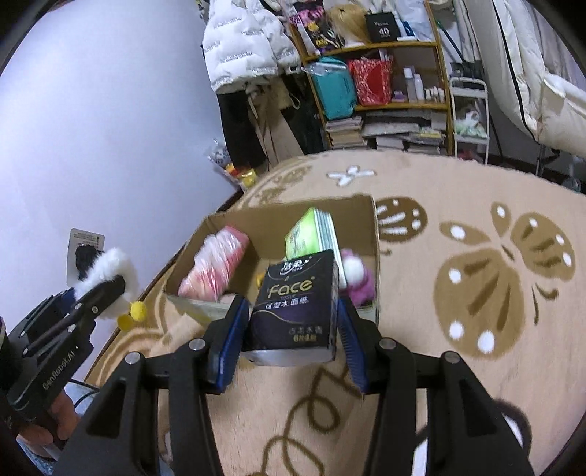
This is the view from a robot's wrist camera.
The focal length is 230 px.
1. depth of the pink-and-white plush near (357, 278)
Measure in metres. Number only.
0.184
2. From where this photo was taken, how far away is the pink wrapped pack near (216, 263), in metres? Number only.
0.285
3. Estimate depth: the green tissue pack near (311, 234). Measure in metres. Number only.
0.193
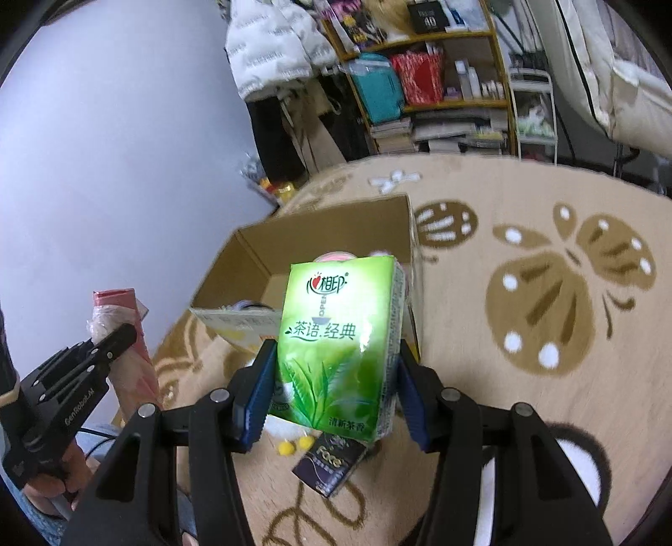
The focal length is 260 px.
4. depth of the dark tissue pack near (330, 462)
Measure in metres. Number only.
0.192
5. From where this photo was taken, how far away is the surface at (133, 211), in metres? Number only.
0.857
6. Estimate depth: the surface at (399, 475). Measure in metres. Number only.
0.179
